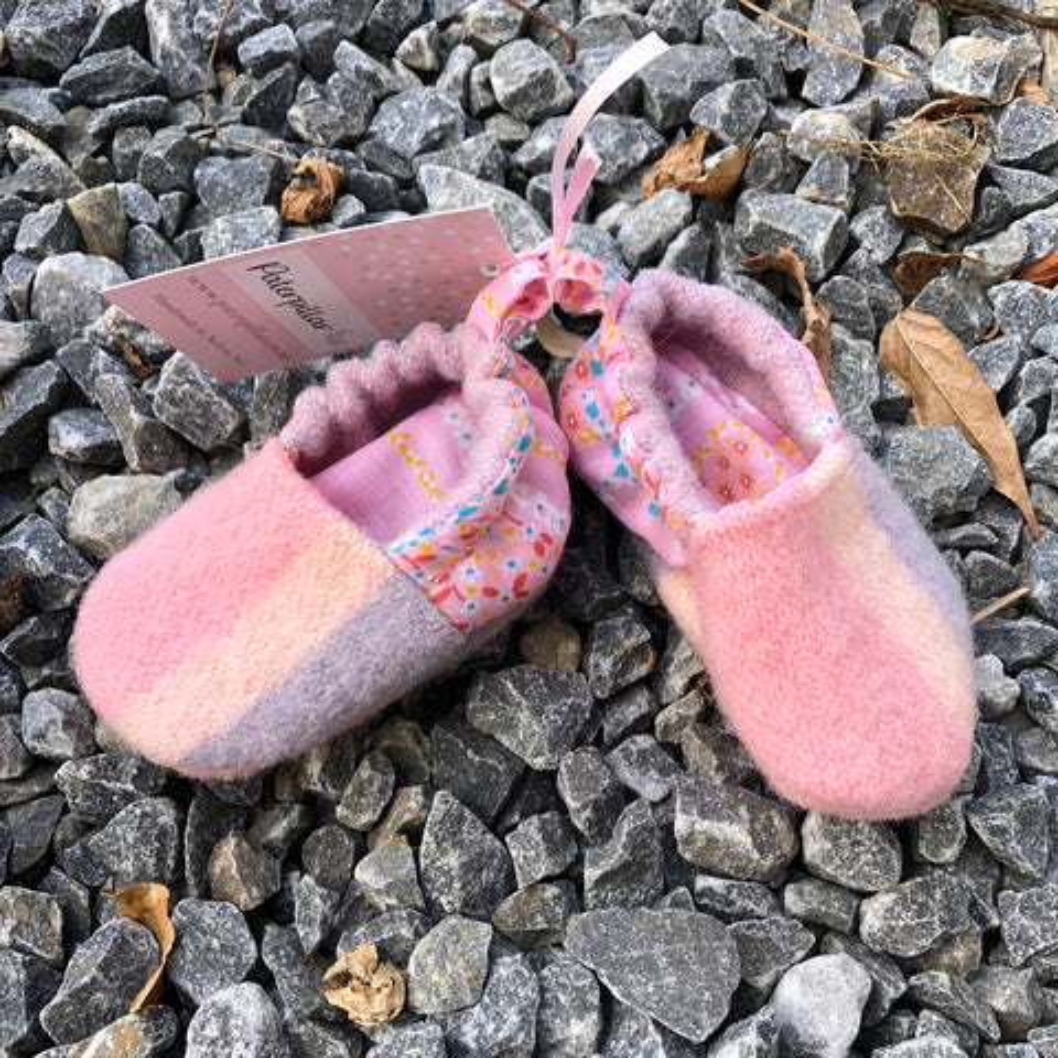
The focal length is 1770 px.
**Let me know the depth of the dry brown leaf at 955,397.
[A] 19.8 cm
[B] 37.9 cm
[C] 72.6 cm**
[B]

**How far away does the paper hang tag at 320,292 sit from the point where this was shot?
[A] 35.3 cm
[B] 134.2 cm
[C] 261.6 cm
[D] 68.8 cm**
[A]

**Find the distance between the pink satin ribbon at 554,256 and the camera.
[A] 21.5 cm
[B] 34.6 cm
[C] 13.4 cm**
[B]

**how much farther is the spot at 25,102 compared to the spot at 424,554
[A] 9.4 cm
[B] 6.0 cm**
[A]

